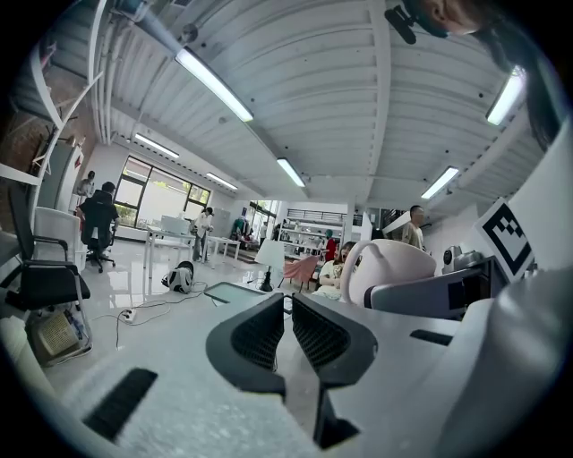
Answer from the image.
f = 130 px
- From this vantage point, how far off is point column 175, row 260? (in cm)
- 281.6 cm
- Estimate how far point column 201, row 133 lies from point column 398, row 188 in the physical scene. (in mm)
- 4861 mm
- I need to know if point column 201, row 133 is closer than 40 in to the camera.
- no
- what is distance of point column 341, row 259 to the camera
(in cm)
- 154.9 cm
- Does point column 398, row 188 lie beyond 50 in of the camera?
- yes
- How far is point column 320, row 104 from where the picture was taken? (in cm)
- 140.9 cm
